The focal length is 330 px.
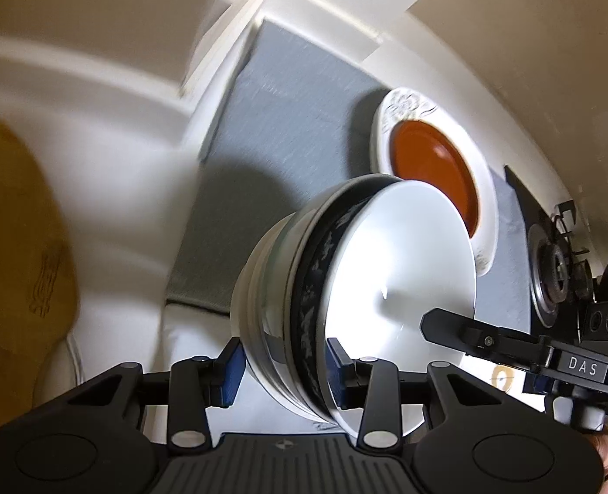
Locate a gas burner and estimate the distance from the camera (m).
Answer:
(560,272), 0.493 m

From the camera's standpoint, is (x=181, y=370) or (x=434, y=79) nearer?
(x=181, y=370)

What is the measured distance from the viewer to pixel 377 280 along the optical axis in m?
0.170

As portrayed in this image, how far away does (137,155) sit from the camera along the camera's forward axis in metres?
0.207

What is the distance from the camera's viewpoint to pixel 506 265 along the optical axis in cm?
41.9

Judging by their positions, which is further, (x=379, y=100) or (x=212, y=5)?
(x=379, y=100)

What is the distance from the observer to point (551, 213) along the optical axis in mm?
630

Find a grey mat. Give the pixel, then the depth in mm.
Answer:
(289,107), 278 mm

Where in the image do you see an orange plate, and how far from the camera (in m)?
(433, 172), 0.354 m

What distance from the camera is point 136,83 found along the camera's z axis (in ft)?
0.544

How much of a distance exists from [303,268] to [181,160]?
0.159 metres

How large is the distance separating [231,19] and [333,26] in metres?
0.152

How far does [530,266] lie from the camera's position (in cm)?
48.4

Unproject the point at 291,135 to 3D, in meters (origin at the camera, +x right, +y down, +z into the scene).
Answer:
(-0.010, -0.097, 0.272)

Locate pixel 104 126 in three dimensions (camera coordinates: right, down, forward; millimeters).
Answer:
(-141, -90, 193)

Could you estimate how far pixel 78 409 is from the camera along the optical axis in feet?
0.183

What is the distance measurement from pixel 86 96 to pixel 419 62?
1.576 feet

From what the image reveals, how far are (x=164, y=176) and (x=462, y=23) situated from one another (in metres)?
0.491

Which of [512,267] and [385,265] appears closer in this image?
[385,265]

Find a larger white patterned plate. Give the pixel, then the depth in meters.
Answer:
[402,107], 0.333 meters

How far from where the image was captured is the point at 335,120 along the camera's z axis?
0.995 ft
